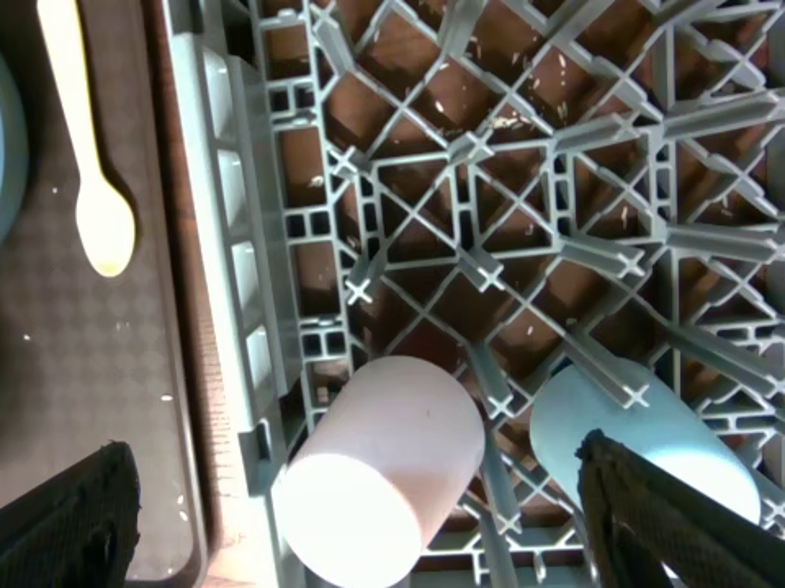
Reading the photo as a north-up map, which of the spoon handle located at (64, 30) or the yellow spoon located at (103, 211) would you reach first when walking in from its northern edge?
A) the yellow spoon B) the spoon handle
B
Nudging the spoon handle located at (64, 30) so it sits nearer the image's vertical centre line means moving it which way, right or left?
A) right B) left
A
